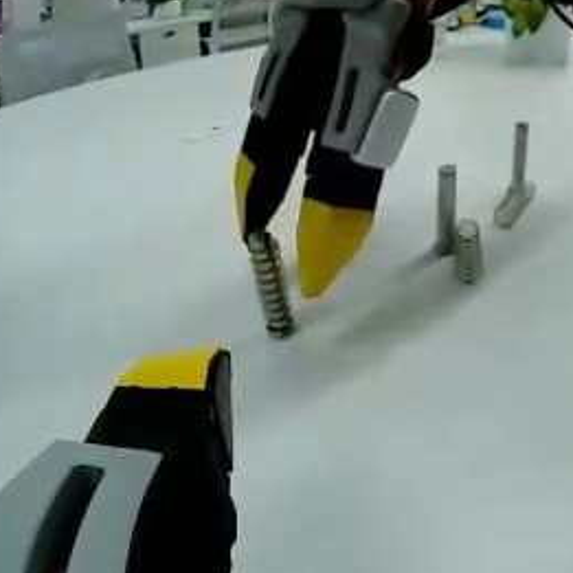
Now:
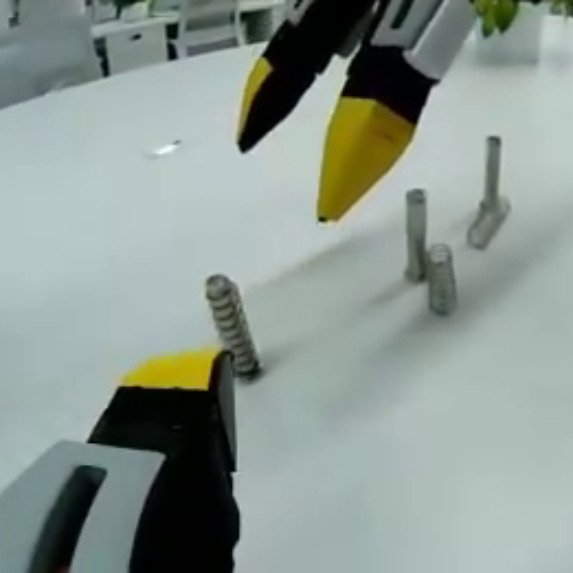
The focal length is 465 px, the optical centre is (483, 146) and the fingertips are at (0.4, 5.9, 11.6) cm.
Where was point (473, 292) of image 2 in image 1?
[499, 266]
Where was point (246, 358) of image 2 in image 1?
[282, 315]
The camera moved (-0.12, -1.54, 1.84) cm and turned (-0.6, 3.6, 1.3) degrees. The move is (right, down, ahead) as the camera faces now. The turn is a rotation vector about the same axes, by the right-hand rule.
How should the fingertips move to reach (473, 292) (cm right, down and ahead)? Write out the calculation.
In image 1: (499, 266)
Lens distortion: too large to triangulate
Depth: about 26.5 cm
Right of the camera: about -0.6 cm
Down from the camera: about 8.6 cm
From the fingertips = (right, down, depth) - fingertips = (-0.6, 8.6, 26.5) - (0.4, 5.9, 11.6) = (-1.0, 2.7, 14.9) cm
Would the fingertips close on that exact spot? no
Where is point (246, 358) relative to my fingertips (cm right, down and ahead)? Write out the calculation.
In image 1: (282, 315)
Lens distortion: too large to triangulate
Depth: about 18.2 cm
Right of the camera: about -11.1 cm
Down from the camera: about 10.0 cm
From the fingertips = (right, down, depth) - fingertips = (-11.1, 10.0, 18.2) - (0.4, 5.9, 11.6) = (-11.5, 4.1, 6.6) cm
Would the fingertips close on that exact spot? no
